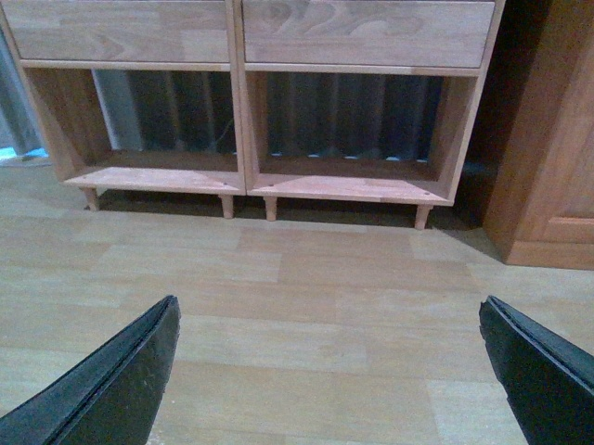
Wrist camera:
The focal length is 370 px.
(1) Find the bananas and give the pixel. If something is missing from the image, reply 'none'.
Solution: none
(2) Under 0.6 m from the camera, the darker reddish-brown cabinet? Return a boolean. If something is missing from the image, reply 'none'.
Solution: false
